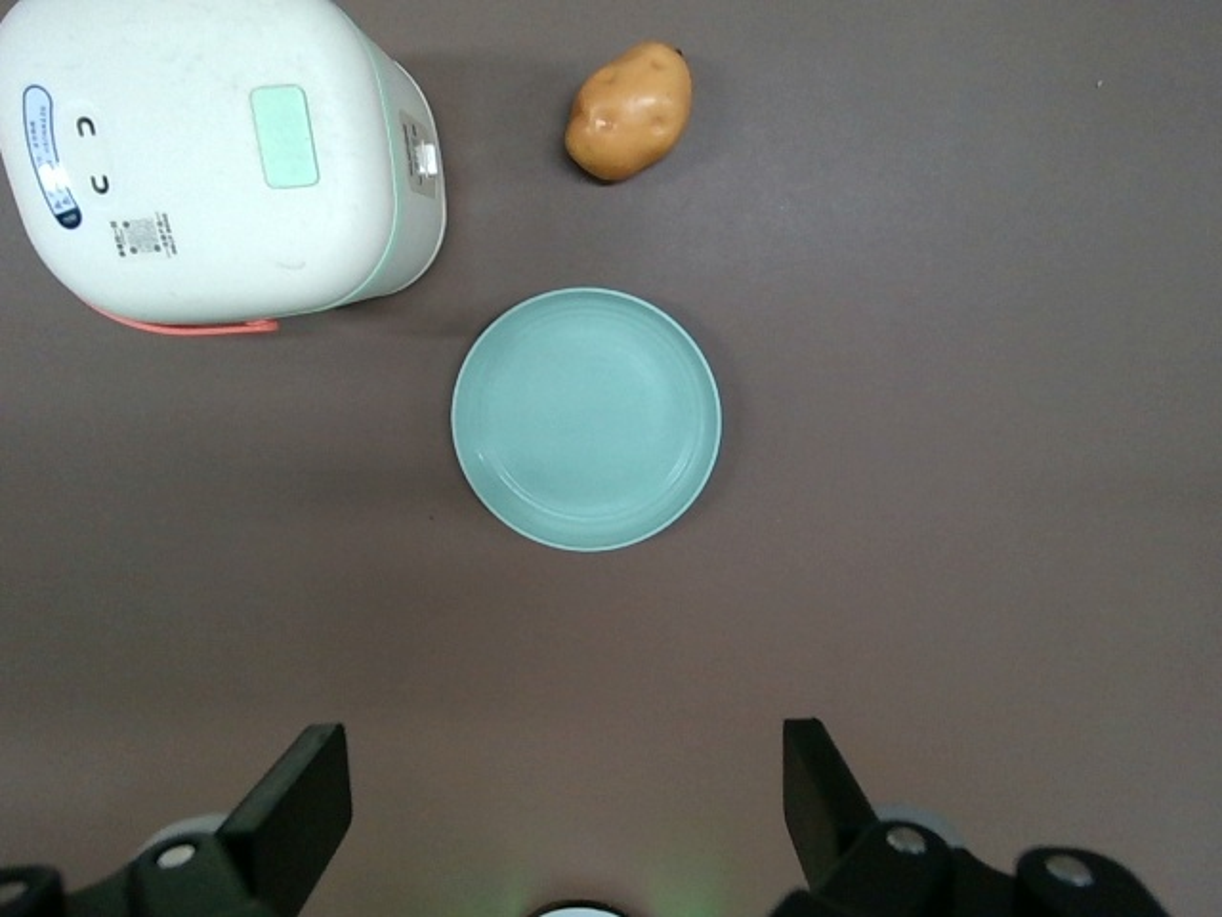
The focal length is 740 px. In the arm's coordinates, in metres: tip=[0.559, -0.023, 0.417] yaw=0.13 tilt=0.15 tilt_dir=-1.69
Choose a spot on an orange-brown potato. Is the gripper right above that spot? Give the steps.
Orange-brown potato: at (631, 113)
Going straight down, the gripper lands at: (628, 384)
Gap right in the image ≈ 0.006 m
Gap up in the image ≈ 0.178 m
Image right, in the arm's axes = (cos(yaw), sin(yaw)) = (cos(0.13), sin(0.13)) = (0.992, 0.130)
Image up, in the arm's axes = (-sin(yaw), cos(yaw)) = (-0.130, 0.992)
Move = gap right · image right + gap up · image up = 0.006 · (0.992, 0.130) + 0.178 · (-0.130, 0.992) = (-0.017, 0.177) m
Target = tip + move = (0.559, -0.023) + (-0.017, 0.177) = (0.542, 0.154) m
Length of the move = √((-0.017)² + 0.177²) = 0.178 m
Lined up (within 0.02 m)? 0.178 ≥ 0.02, so no
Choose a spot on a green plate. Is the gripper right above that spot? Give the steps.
Green plate: at (587, 409)
Going straight down, the gripper lands at: (628, 384)
Gap right in the image ≈ -0.031 m
Gap up in the image ≈ -0.019 m
Image right, in the arm's axes = (cos(yaw), sin(yaw)) = (cos(0.13), sin(0.13)) = (0.992, 0.130)
Image up, in the arm's axes = (-sin(yaw), cos(yaw)) = (-0.130, 0.992)
Move = gap right · image right + gap up · image up = -0.031 · (0.992, 0.130) + (-0.019) · (-0.130, 0.992) = (-0.028, -0.023) m
Target = tip + move = (0.559, -0.023) + (-0.028, -0.023) = (0.531, -0.046) m
Length of the move = √((-0.028)² + (-0.023)²) = 0.036 m
Lined up (within 0.02 m)? 0.036 ≥ 0.02, so no
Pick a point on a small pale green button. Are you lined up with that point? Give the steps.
Small pale green button: at (281, 113)
Going straight down, the gripper lands at: (628, 384)
Gap right in the image ≈ -0.154 m
Gap up in the image ≈ 0.160 m
Image right, in the arm's axes = (cos(yaw), sin(yaw)) = (cos(0.13), sin(0.13)) = (0.992, 0.130)
Image up, in the arm's axes = (-sin(yaw), cos(yaw)) = (-0.130, 0.992)
Move = gap right · image right + gap up · image up = -0.154 · (0.992, 0.130) + 0.160 · (-0.130, 0.992) = (-0.174, 0.139) m
Target = tip + move = (0.559, -0.023) + (-0.174, 0.139) = (0.385, 0.116) m
Length of the move = √((-0.174)² + 0.139²) = 0.223 m
Lined up (within 0.02 m)? 0.223 ≥ 0.02, so no
